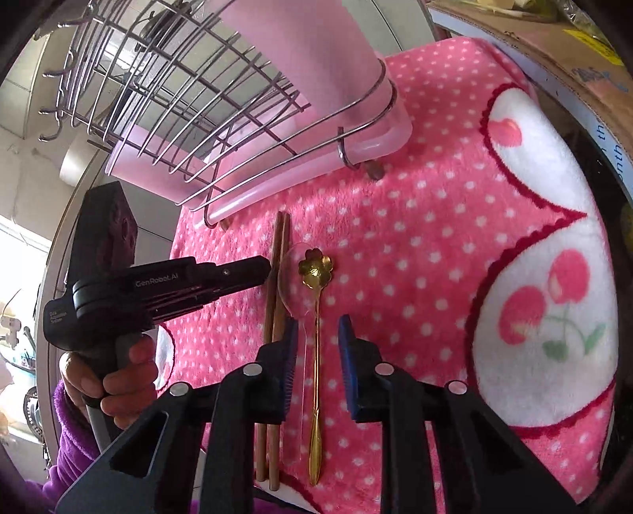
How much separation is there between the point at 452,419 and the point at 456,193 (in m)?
0.14

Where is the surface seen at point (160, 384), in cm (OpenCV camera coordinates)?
(-23.5, 18.5, 27.6)

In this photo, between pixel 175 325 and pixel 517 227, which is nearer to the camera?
pixel 517 227

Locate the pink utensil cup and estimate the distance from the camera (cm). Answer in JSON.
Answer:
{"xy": [317, 51], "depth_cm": 9.5}

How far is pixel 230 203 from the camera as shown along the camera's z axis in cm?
22.8

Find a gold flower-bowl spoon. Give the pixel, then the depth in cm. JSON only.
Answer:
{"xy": [317, 285], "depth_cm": 17.5}

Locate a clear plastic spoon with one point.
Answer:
(293, 277)

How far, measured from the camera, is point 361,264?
165 mm

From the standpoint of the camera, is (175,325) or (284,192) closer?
(284,192)

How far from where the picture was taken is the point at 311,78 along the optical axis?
11.3 centimetres

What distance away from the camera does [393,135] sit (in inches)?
5.60

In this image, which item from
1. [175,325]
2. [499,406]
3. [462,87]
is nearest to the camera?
[499,406]

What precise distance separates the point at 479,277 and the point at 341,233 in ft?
0.34

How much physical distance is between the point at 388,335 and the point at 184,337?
0.856 feet

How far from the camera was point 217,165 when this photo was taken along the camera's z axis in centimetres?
27.0

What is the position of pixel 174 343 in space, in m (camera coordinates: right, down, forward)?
(-0.201, 0.116, 0.287)

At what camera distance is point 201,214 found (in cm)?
26.3

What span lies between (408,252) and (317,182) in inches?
4.33

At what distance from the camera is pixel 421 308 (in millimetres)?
133

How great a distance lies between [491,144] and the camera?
0.422ft
